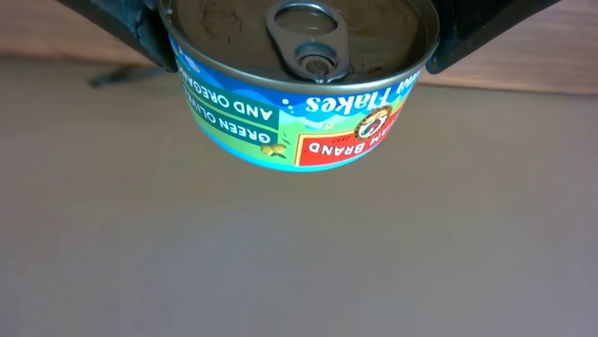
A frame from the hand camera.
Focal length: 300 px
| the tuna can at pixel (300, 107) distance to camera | 67 millimeters. |
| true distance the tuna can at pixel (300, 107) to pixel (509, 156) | 377 millimeters. |
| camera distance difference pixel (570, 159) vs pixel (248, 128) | 303 millimeters. |
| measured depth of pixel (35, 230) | 190 millimeters. |
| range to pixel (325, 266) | 223 millimeters. |
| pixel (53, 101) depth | 250 millimeters. |
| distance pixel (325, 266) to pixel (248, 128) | 171 millimeters. |
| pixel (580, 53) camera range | 400 millimeters. |
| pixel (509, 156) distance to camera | 354 millimeters. |
